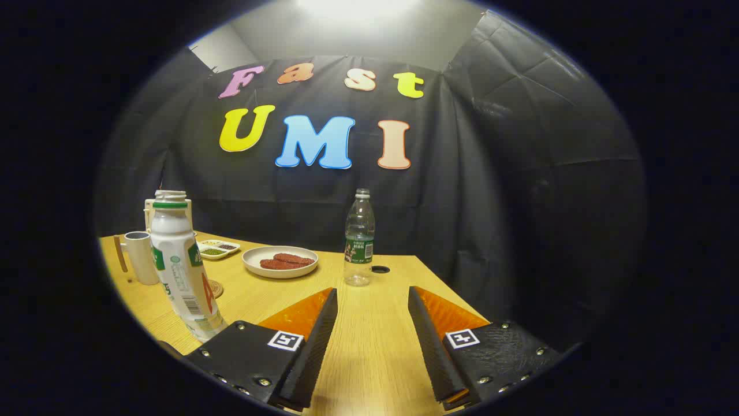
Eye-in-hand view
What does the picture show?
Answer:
A gripper's two jaws reach over a wooden table with bottles, a mug and a plate of reddish-brown food, in front of a black backdrop with colorful letters reading "Fast UMI".
Distance between the small divided dish at (218,249) and the wooden table at (369,346) please
I need it in mm. Return JSON.
Answer:
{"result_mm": 601}
What is the depth value of the point at (280,262)? I need it in mm. Return JSON.
Answer:
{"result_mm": 427}
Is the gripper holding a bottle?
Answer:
No, its jaws are empty.
